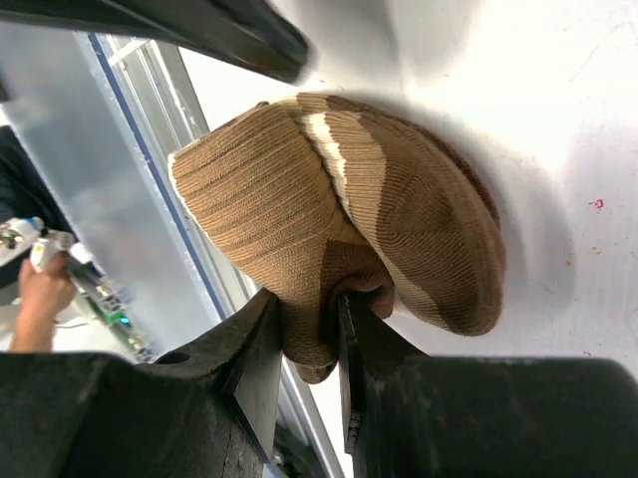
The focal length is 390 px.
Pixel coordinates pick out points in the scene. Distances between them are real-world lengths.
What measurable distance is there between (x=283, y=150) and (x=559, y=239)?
0.075 meters

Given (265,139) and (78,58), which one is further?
(78,58)

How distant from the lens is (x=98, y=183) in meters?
0.373

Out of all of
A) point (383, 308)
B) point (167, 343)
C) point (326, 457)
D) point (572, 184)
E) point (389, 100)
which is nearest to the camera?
point (572, 184)

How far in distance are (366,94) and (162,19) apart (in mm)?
59

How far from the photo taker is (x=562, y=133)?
0.271 feet

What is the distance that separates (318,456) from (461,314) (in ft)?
0.858

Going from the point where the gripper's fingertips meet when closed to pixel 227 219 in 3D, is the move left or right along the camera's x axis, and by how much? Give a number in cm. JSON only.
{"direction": "left", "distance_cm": 2.3}

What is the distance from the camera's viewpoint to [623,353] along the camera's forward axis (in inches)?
3.81

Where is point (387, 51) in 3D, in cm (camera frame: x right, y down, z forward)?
(1.6, -4.8, 10.1)

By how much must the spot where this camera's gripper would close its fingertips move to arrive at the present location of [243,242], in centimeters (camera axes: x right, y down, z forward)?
(-1.9, -1.7, -3.4)

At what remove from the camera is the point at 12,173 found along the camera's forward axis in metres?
0.904

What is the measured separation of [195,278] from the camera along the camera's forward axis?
293 mm

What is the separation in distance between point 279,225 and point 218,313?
0.203 metres

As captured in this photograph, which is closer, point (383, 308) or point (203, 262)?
point (383, 308)

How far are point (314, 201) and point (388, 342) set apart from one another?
0.156 feet

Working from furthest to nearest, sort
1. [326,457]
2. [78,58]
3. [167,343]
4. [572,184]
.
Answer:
[167,343]
[326,457]
[78,58]
[572,184]

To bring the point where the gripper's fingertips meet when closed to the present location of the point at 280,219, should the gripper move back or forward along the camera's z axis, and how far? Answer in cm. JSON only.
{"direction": "back", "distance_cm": 3.6}

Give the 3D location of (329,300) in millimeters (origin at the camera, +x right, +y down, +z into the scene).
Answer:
(1, 20, 122)

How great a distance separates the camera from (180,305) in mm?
376

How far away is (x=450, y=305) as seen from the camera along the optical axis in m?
0.106

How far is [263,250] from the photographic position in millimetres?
116

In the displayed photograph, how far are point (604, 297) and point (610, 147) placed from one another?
3.7cm

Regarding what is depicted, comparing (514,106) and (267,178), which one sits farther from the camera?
(267,178)

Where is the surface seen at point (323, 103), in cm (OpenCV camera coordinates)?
(-0.1, -3.8, 11.2)

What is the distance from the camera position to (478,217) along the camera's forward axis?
0.093 m

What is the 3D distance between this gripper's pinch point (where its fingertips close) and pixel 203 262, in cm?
14.6
